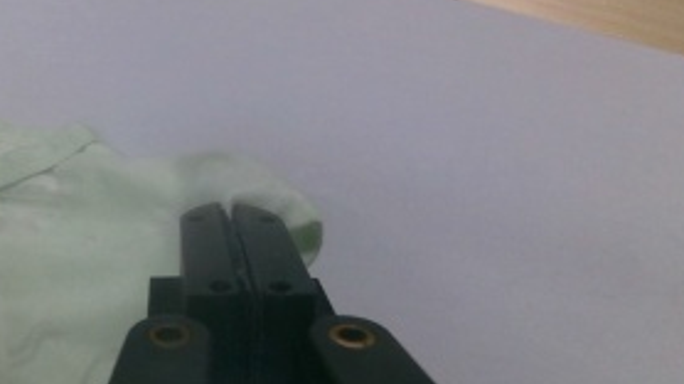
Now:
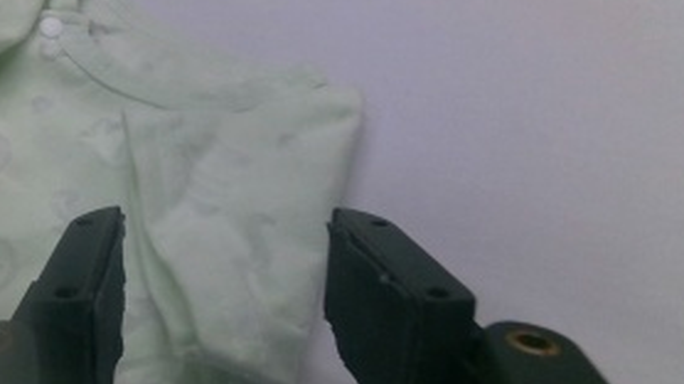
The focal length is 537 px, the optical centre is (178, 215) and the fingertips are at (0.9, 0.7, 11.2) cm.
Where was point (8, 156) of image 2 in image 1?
out of view
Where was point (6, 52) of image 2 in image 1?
out of view
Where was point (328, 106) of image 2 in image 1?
[90, 172]
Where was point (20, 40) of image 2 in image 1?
out of view
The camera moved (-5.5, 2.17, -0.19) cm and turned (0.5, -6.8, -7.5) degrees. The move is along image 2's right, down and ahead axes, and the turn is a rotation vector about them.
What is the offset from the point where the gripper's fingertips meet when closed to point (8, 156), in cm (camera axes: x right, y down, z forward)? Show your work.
Match in image 1: out of view, so can't triangulate
Depth: about 17.1 cm
Right of the camera = (x - centre x) * depth / focal length = (8 - 178) * 17.1 / 537 = -5.4 cm
Down from the camera = (y - centre y) * depth / focal length = (156 - 215) * 17.1 / 537 = -1.9 cm
From the fingertips = (right, down, depth) - fingertips = (-5.4, -1.9, 17.1) - (0.9, 0.7, 11.2) = (-6.3, -2.6, 5.9) cm
Is that point where the fingertips would close? no
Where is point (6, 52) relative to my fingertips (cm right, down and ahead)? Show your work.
Match in image 1: out of view, so can't triangulate
Depth: about 19.7 cm
Right of the camera = (x - centre x) * depth / focal length = (6 - 178) * 19.7 / 537 = -6.3 cm
Down from the camera = (y - centre y) * depth / focal length = (52 - 215) * 19.7 / 537 = -6.0 cm
From the fingertips = (right, down, depth) - fingertips = (-6.3, -6.0, 19.7) - (0.9, 0.7, 11.2) = (-7.2, -6.7, 8.5) cm
Is that point where the fingertips would close? no
